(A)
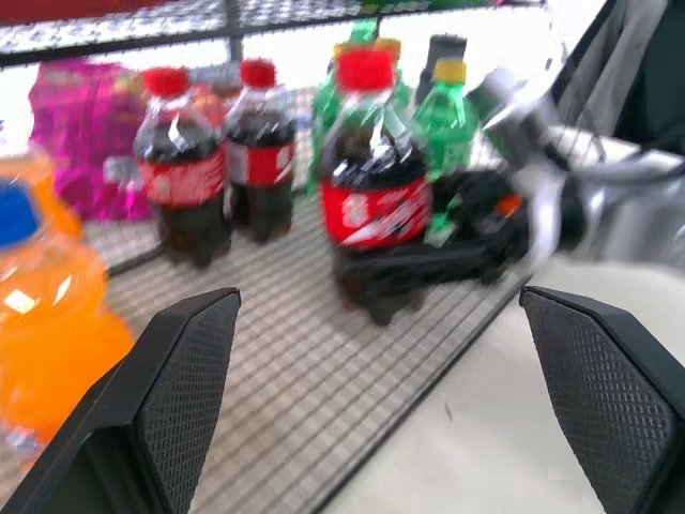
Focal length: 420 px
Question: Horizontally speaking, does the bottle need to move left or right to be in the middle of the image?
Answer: Right.

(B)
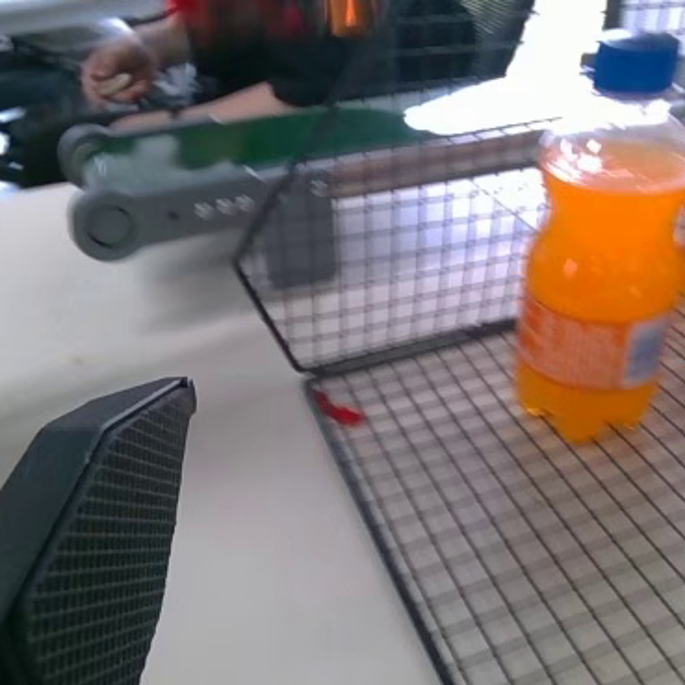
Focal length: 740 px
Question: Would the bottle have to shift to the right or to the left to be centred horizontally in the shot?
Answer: Left.

